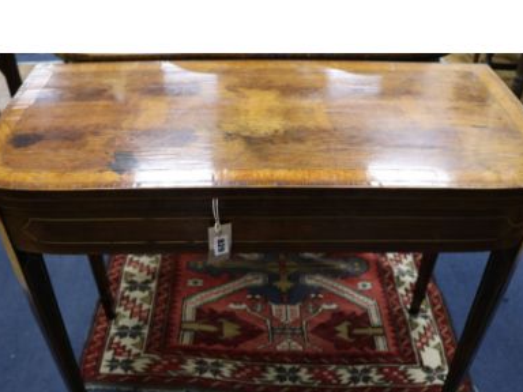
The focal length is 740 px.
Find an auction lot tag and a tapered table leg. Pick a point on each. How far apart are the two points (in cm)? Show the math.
Auction lot tag: at (218, 237), depth: about 116.0 cm
Tapered table leg: at (53, 330), depth: about 131.6 cm
Difference in the image plane: about 34.3 cm
Depth difference = 131.6 - 116.0 = 15.6 cm
Total distance = sqrt(difference in the image plane^2 + depth difference^2) = sqrt(34.3^2 + 15.6^2) = 37.7 cm
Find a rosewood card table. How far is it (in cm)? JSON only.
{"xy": [266, 170], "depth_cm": 114.4}
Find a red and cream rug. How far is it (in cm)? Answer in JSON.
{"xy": [275, 330], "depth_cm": 175.4}
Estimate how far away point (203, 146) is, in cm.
119.6
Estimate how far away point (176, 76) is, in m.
1.377
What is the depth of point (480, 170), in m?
1.154
